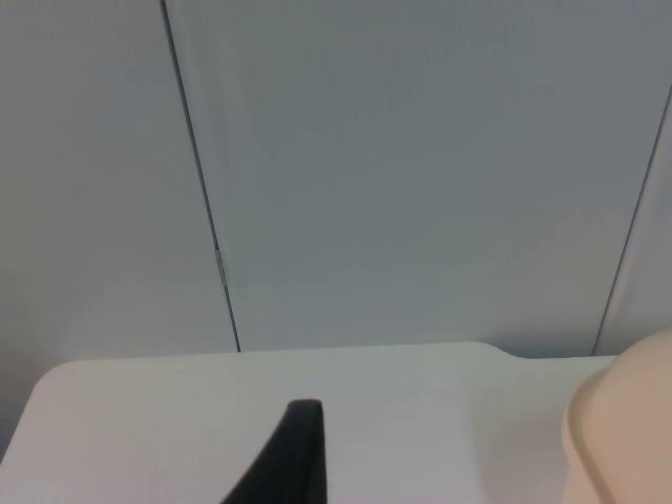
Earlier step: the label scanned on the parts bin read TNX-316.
**In this picture, how far from the camera is the point at (420,158), in centimeters?**
56.7 cm

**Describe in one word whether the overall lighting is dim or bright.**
Dim

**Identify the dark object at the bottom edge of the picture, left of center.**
A black gripper finger

**Tell me which of the spot at pixel (92,425) and the spot at pixel (205,144) sits nearer to the lens.**
The spot at pixel (205,144)

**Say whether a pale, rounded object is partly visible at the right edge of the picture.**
Yes, a pale, rounded object is partly visible at the right edge.

**Find the depth of the spot at pixel (395,341). [centimeters]**
72.2 cm

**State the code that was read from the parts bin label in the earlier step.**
The parts bin label read TNX-316.

**How far from the camera would you say the spot at pixel (236,117) is, in centimeters?**
53.6 cm

